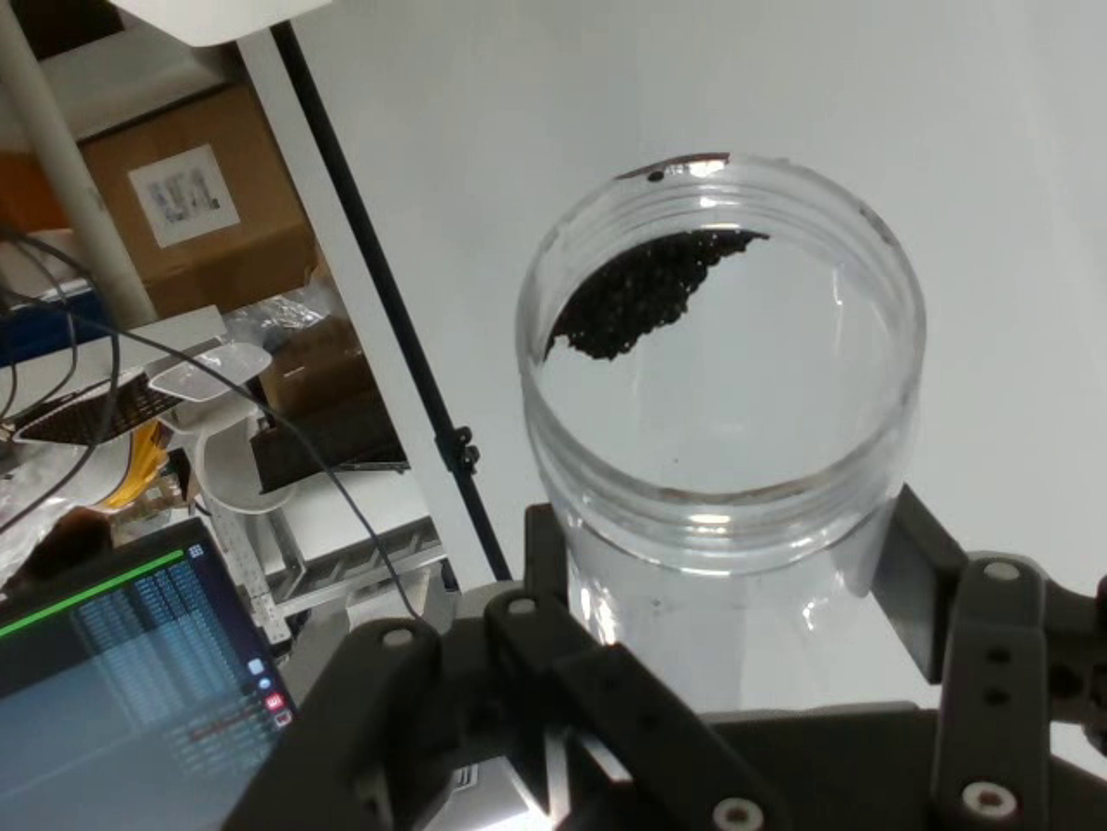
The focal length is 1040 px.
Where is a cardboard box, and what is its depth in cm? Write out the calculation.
Pixel: (194, 182)
Endpoints: (164, 113), (243, 303)
Apparent span = sqrt((243 - 164)^2 + (303 - 113)^2) = 206 px
Real span ≈ 23.7 cm
Depth = focal length * real span / apparent span = 1040 * 23.7 / 206 = 119.7 cm
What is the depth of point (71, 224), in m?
1.05
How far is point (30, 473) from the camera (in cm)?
182.2
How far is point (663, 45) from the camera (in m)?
0.99
